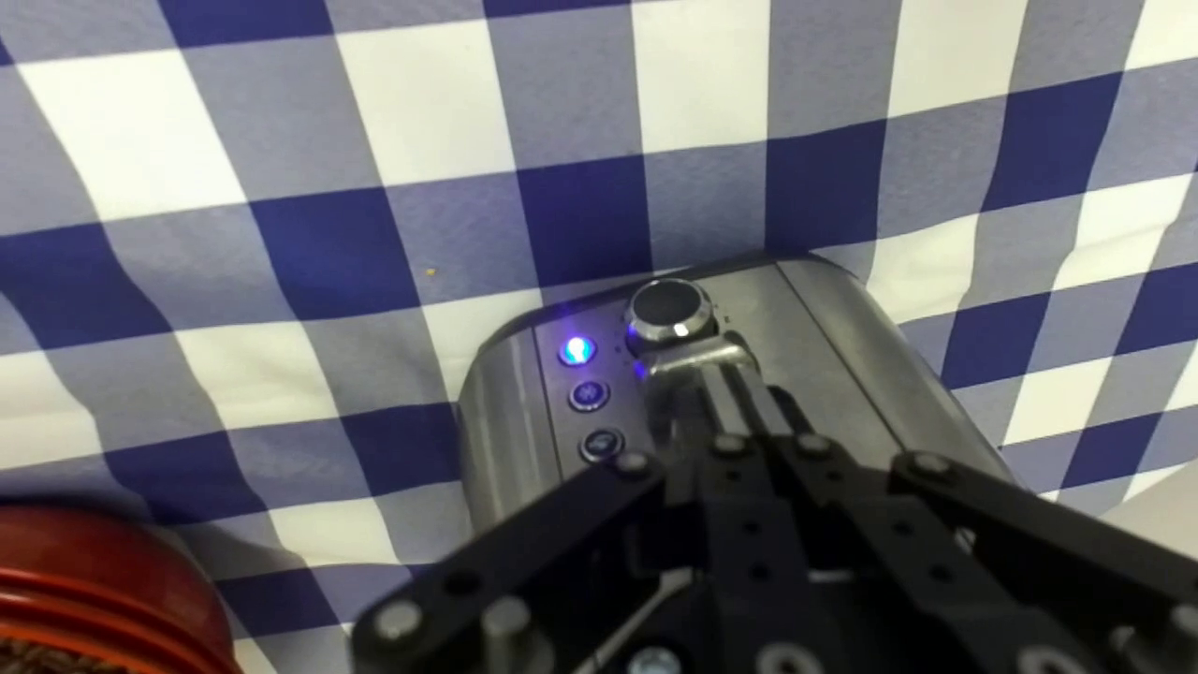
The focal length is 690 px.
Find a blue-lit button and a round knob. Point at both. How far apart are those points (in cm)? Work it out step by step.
Blue-lit button: at (592, 391), depth ≈ 19.1 cm
Round knob: at (667, 316), depth ≈ 19.2 cm
Gap in the image plane ≈ 3.0 cm
Depth gap = 19.2 − 19.1 = 0.1 cm
Straight-line distance = √(gap in the image plane² + depth gap²) = √(3.0² + 0.1²) = 3.0 cm
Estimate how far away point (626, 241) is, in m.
0.23
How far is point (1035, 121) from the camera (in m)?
0.23
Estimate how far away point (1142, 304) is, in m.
0.29
